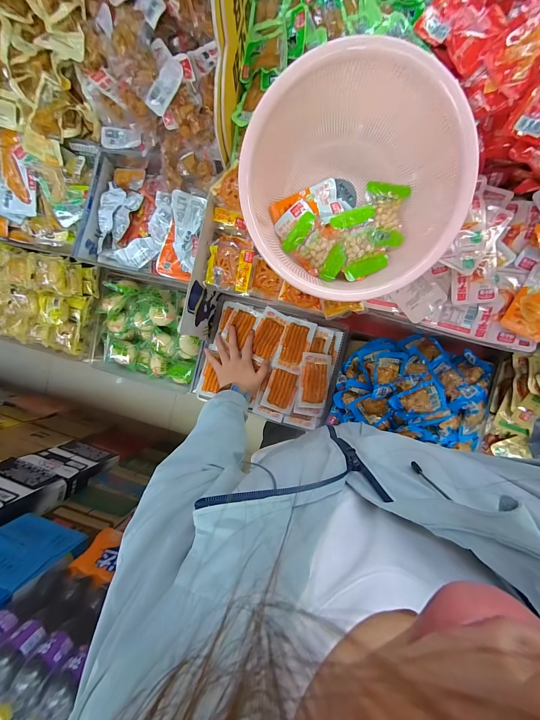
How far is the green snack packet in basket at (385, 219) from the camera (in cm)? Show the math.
Endpoints: (388, 182), (388, 249)
True span ~ 11.3 cm
Span in pixels = 249 - 182 = 67 px
Focal length ~ 290 px
Depth = focal length * true span / span in pixels = 290 * 11.3 / 67 = 48.9 cm
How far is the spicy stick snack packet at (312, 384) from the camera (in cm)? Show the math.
Endpoints: (317, 353), (311, 409)
True span ~ 12.2 cm
Span in pixels = sqrt((317 - 311)**2 + (409 - 353)**2) = 56 px
Depth = focal length * true span / span in pixels = 290 * 12.2 / 56 = 63.2 cm
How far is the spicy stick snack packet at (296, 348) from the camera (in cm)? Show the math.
Endpoints: (303, 320), (285, 370)
True span ~ 11.9 cm
Span in pixels = sqrt((303 - 285)**2 + (370 - 320)**2) = 53 px
Depth = focal length * true span / span in pixels = 290 * 11.9 / 53 = 65.1 cm
